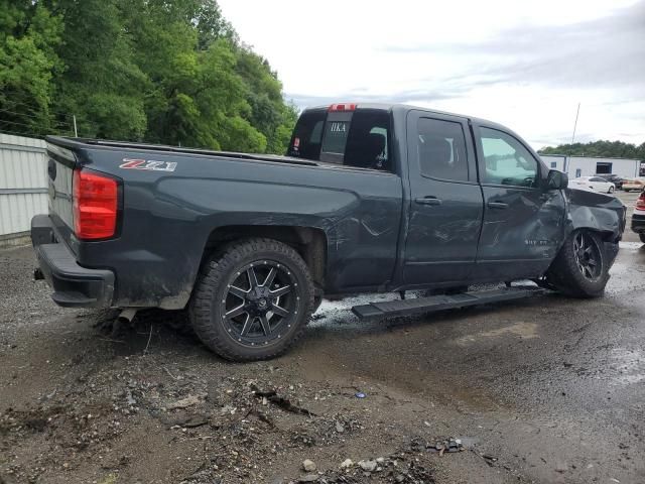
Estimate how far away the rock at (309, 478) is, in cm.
267.8
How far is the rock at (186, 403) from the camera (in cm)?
330.5
